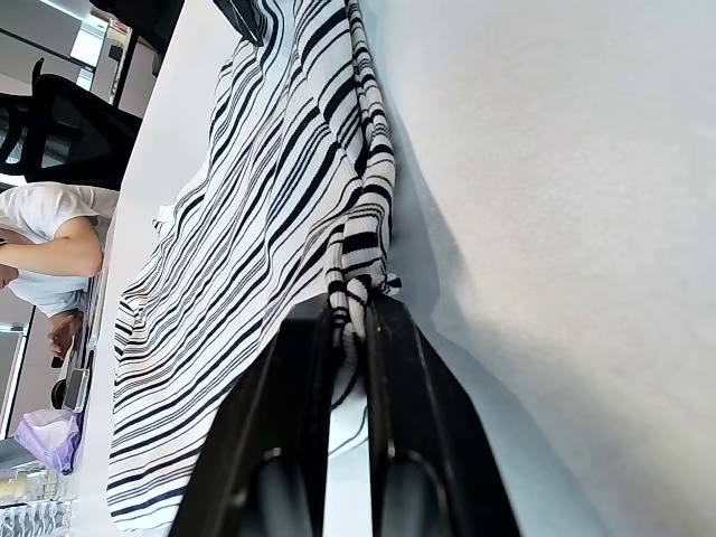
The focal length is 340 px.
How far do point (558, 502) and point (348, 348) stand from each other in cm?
5.5

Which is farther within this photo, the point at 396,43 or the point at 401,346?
the point at 396,43

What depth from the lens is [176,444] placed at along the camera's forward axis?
0.215m

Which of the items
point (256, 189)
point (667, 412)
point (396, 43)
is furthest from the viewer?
point (256, 189)

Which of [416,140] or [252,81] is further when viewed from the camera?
[252,81]

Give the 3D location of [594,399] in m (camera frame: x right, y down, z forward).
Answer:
(0.048, 0.024, 0.071)

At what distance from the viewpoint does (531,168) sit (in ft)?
0.281

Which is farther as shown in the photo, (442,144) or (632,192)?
(442,144)

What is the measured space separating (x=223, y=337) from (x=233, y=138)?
146 mm

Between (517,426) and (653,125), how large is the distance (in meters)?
0.071

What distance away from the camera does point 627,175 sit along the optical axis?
0.236 ft

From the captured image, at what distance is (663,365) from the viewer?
0.066 metres

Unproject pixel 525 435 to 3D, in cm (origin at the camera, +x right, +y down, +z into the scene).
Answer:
(3.7, 3.3, 7.6)

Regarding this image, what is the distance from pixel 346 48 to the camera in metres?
0.146

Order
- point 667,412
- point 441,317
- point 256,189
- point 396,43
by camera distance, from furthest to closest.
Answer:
point 256,189
point 396,43
point 441,317
point 667,412

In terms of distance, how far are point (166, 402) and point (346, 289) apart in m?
0.216

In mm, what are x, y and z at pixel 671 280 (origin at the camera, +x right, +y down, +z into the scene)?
(60, -1, 66)

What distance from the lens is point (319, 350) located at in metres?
0.068

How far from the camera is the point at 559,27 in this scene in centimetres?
8.8

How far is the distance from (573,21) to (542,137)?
31 millimetres

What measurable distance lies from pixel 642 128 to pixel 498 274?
0.139ft

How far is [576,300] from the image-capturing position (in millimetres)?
74

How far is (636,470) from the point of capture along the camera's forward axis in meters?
0.066
